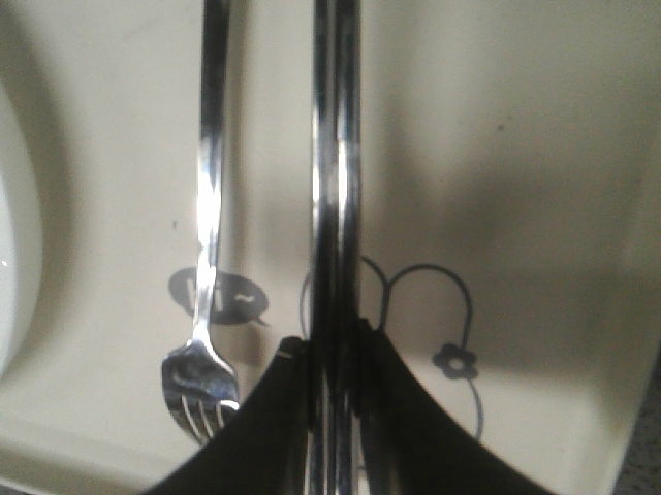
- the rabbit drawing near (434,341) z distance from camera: 140 millimeters
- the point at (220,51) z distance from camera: 130 millimeters
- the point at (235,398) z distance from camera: 147 millimeters
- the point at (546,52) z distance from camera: 114 millimeters
